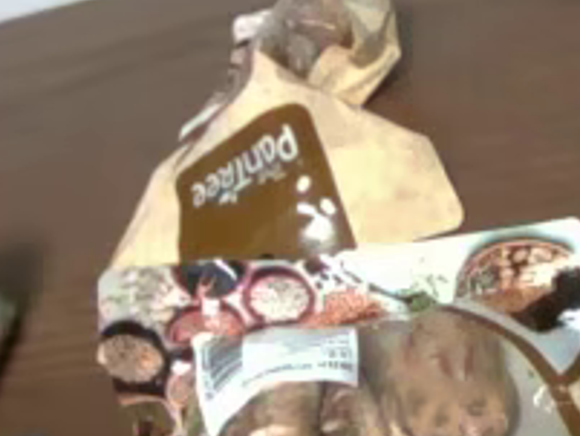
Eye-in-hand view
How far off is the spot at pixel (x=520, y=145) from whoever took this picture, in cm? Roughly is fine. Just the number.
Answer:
39
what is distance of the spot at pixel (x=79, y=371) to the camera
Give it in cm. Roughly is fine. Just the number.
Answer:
40
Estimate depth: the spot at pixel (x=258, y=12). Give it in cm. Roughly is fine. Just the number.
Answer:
58
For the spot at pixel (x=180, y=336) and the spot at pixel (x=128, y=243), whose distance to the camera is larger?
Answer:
spot at pixel (x=128, y=243)
